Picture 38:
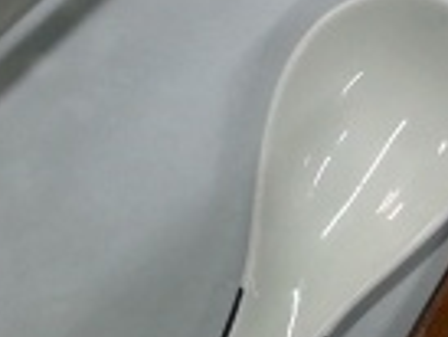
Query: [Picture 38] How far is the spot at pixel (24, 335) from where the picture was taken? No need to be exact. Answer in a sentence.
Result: The camera is 15 centimeters from the spot at pixel (24, 335).
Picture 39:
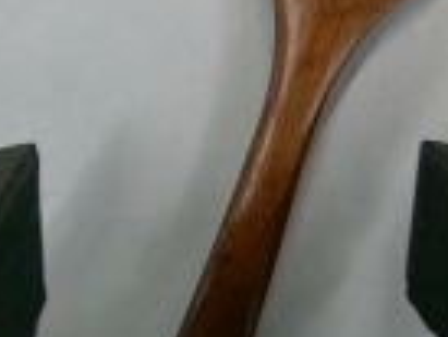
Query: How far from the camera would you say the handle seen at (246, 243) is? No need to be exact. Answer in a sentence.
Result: The camera is 12 centimeters from the handle seen at (246, 243).
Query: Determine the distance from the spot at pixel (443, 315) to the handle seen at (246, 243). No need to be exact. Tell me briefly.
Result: Straight line: 3 centimeters.
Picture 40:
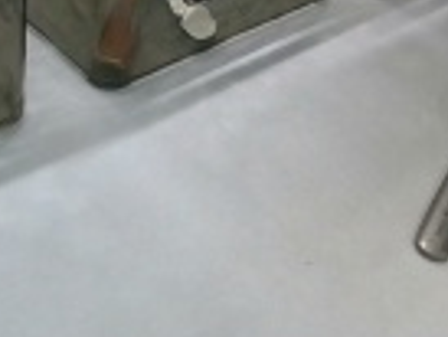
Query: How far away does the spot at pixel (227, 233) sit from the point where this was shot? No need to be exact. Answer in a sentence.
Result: The depth is 24 centimeters.
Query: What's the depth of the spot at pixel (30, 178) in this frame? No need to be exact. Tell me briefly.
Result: Estimated at 24 centimeters.
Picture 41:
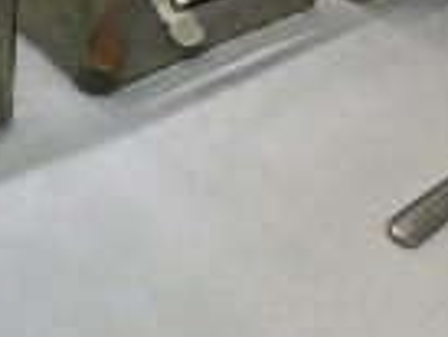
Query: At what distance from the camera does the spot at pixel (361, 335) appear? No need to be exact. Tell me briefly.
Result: 23 centimeters or so.
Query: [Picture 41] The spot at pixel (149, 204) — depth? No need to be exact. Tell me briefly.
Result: 25 centimeters or so.
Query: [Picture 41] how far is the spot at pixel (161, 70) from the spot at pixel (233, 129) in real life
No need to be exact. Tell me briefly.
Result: Around 4 centimeters.
